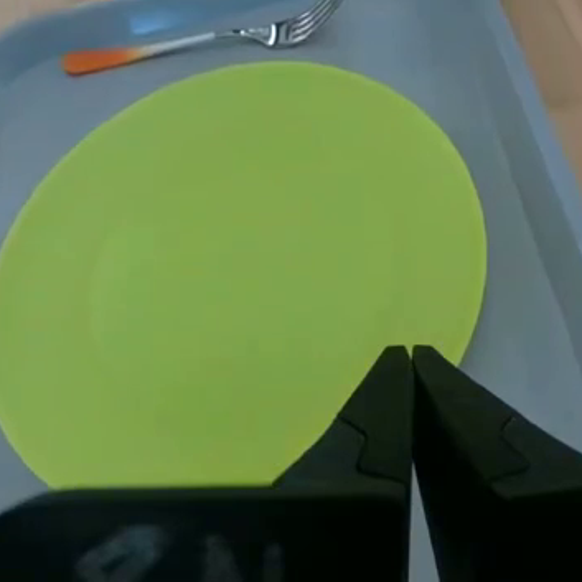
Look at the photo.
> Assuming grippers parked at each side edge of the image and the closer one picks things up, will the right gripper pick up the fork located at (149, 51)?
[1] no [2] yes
[1] no
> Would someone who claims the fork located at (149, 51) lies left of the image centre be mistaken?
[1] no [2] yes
[1] no
